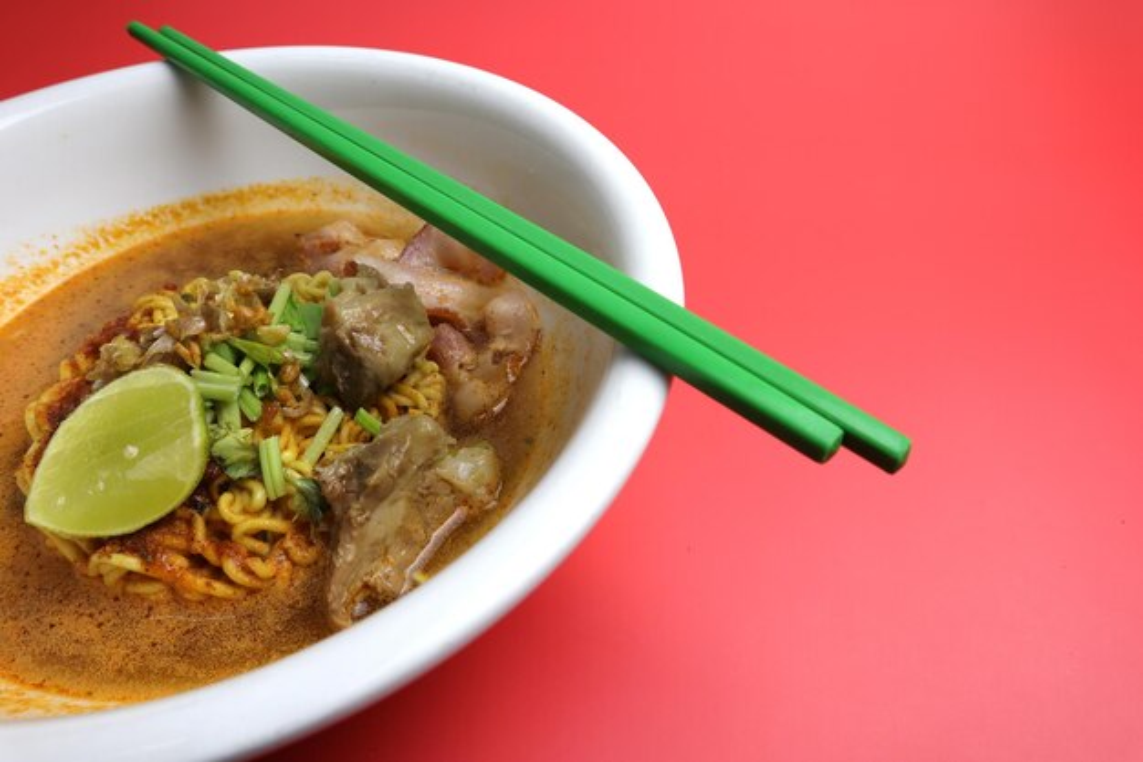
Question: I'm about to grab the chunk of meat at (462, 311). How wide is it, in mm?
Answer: The chunk of meat at (462, 311) has a width of 32 millimeters.

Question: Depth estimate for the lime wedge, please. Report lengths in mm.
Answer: The camera sees the lime wedge at a depth of 345 millimeters.

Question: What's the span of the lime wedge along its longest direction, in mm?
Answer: The maximum extent of the lime wedge is roughly 52 millimeters.

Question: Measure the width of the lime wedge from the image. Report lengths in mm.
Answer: From the image, the width of the lime wedge is estimated at 35 millimeters.

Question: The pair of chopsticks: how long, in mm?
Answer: End to end, the pair of chopsticks spans about 203 millimeters.

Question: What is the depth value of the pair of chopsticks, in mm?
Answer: The z-distance from the camera to the pair of chopsticks is 320 millimeters.

